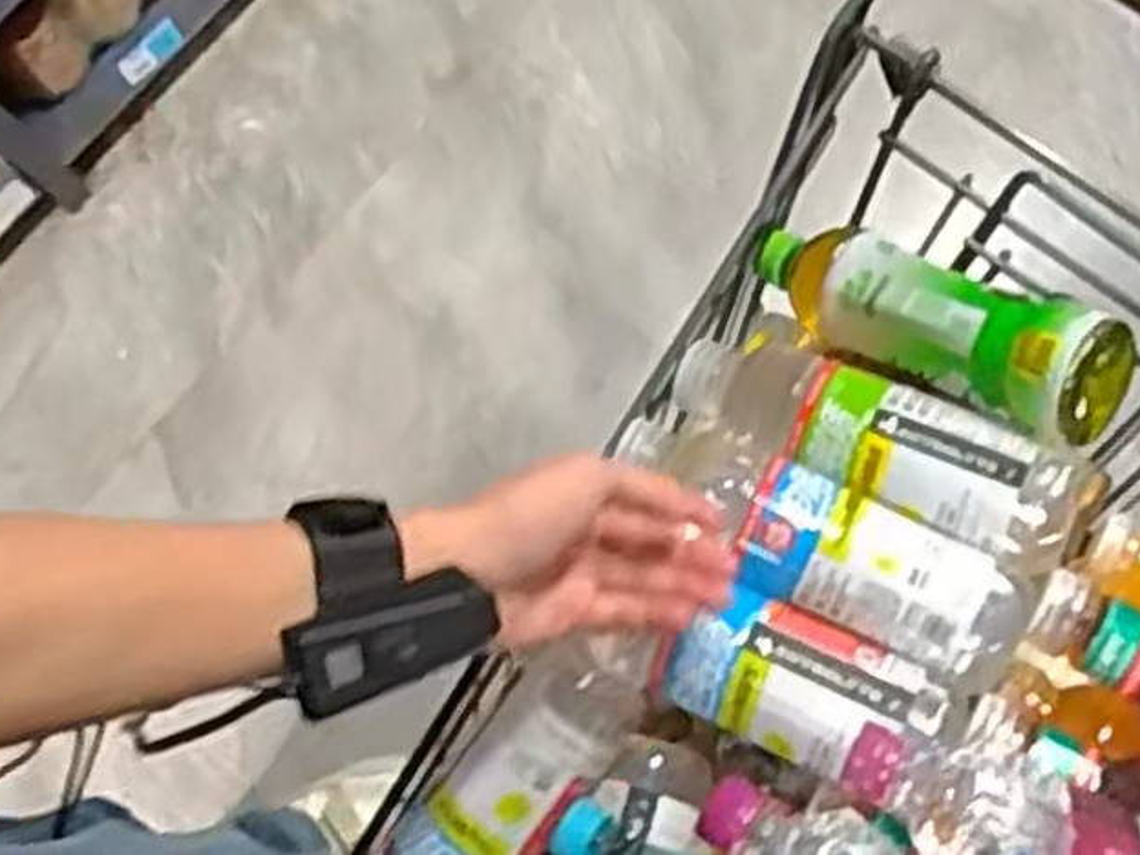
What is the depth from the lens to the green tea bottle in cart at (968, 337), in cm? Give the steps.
Edges: (758, 245), (1123, 397)
True span across the line of sight ≈ 20.3 cm
Apparent span = √((1123 − 758)² + (397 − 245)²) = 395 px
Focal length ≈ 1390 px
Distance from the camera = focal length × true span / apparent span = 1390 × 20.3 / 395 = 71.4 cm
